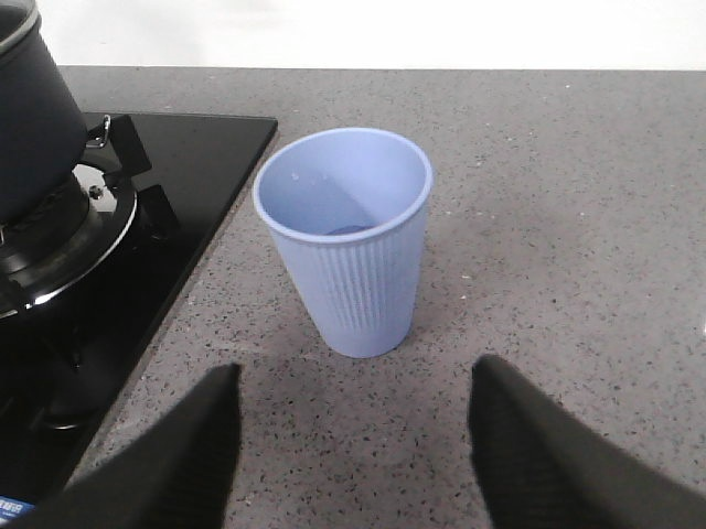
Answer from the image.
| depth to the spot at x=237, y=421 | 3.5 in. |
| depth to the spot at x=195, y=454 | 3.2 in. |
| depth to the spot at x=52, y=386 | 12.1 in. |
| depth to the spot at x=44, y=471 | 10.7 in. |
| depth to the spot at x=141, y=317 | 13.2 in. |
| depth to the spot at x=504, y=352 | 11.6 in. |
